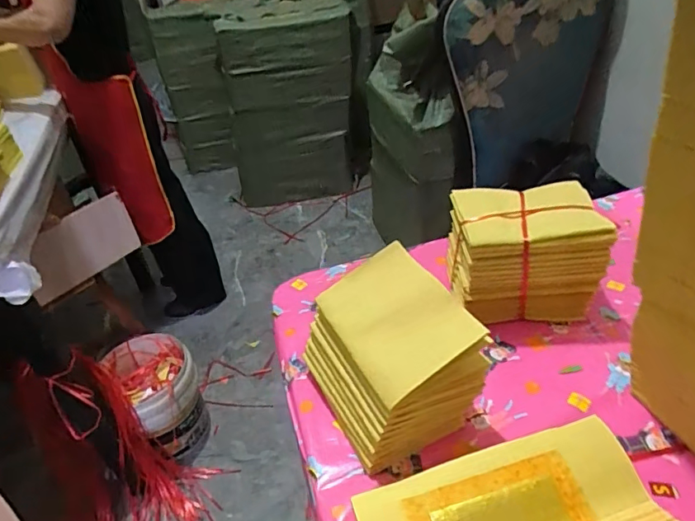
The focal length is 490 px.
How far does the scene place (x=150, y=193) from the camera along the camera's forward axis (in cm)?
160.8

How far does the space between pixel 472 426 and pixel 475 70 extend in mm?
927

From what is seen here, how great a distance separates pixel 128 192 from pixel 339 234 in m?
0.835

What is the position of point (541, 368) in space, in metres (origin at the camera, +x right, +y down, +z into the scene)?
(0.226, 0.126, 0.574)

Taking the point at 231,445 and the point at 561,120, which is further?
the point at 231,445

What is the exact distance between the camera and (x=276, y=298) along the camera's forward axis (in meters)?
0.709

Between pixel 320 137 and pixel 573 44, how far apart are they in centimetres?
113.5

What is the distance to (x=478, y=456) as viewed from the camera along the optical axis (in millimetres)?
419

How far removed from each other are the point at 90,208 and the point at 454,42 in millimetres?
939

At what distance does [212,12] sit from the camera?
2.052m

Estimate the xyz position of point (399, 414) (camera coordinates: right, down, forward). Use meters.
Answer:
(0.048, 0.140, 0.450)

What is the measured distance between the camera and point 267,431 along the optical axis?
1.386 meters

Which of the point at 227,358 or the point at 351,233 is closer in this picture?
the point at 227,358

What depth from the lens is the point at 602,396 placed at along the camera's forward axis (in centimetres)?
53.7

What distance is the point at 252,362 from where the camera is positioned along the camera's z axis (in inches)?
62.34

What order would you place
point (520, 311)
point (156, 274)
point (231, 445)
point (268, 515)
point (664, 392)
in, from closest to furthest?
point (664, 392), point (520, 311), point (268, 515), point (231, 445), point (156, 274)

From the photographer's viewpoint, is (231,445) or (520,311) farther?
(231,445)

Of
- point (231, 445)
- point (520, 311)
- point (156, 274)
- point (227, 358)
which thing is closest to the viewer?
point (520, 311)

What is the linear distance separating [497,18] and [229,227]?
1.515 meters

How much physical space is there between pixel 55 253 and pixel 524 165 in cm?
118.2

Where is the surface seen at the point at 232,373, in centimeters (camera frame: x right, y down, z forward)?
(-36.8, 36.2, 157.4)

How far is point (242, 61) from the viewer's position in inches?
81.71

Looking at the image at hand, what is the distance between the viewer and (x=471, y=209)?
64.3 cm
